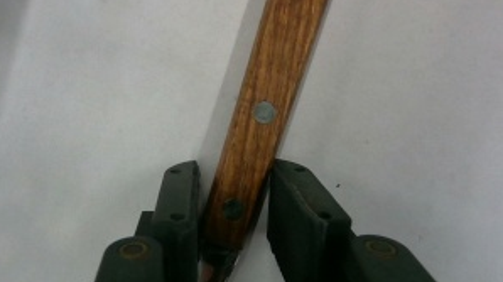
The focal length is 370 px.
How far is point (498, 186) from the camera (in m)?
0.11
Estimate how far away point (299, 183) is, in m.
0.08
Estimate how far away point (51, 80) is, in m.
0.11
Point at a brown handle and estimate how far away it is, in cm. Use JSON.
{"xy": [237, 191], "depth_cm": 9.6}
